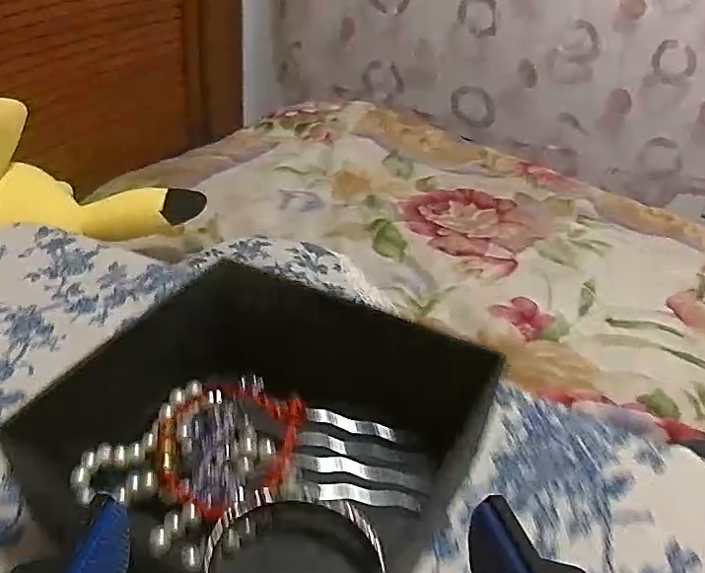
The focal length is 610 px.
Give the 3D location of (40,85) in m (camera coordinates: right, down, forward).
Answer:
(-0.524, -0.361, 0.909)

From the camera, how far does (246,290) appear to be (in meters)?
0.25

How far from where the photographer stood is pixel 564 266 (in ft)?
3.21

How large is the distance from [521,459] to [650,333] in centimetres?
69.6

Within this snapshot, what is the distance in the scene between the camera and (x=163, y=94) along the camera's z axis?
47.49 inches

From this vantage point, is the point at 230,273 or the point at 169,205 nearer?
the point at 230,273

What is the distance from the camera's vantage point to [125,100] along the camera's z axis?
1110 millimetres

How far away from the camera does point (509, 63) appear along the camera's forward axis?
1.88 meters

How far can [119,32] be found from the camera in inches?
40.86

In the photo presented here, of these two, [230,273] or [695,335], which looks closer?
[230,273]

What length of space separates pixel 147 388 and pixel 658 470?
8.78 inches

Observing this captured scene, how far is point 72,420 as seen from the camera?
0.639 ft

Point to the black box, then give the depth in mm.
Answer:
(372, 370), 238 mm

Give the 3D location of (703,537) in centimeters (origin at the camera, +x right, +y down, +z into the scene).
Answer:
(15.0, 9.9, 20.7)

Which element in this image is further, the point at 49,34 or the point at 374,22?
the point at 374,22

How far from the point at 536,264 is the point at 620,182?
114.0cm

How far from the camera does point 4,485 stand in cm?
21.1

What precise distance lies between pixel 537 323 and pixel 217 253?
0.44 meters
